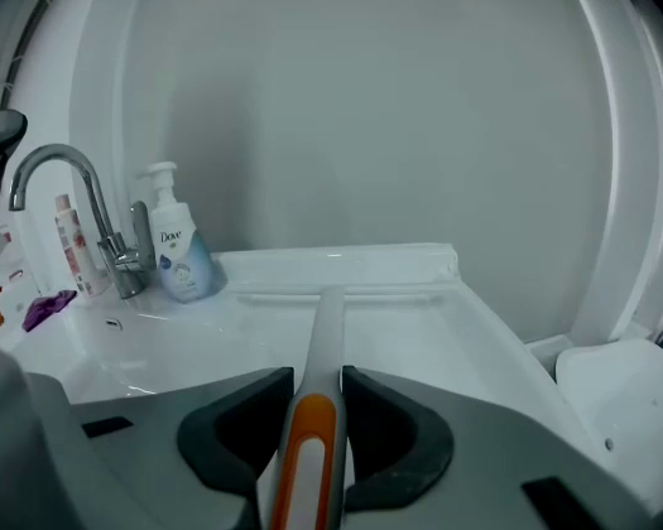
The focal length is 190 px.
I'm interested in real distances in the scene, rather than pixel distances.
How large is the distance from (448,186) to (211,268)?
1.321ft

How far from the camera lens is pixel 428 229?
33.9cm

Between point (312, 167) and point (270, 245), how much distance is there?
0.557 ft

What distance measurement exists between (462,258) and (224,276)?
1.410ft

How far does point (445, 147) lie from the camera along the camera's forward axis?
0.285m

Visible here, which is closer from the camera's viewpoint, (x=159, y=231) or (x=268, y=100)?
(x=159, y=231)

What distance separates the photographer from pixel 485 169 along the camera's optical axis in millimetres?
290

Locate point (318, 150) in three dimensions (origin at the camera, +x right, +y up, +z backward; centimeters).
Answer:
(-2.0, 19.7, -30.3)

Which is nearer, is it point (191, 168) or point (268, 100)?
point (268, 100)

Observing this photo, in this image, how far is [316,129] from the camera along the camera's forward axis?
0.948 ft

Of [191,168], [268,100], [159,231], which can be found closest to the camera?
[159,231]

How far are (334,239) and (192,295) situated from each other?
0.253m

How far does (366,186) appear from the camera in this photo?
32.1 cm

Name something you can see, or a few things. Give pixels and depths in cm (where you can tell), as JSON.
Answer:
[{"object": "chrome faucet", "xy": [96, 197]}, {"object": "squeegee", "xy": [316, 423]}, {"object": "soap dispenser", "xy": [176, 253], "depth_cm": 17.1}]

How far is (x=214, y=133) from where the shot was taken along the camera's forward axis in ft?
0.960

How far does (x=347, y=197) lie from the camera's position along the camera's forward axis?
1.081ft

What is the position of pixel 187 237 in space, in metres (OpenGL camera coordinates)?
(-0.157, 0.031, -0.177)

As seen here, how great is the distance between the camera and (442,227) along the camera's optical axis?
1.099 feet
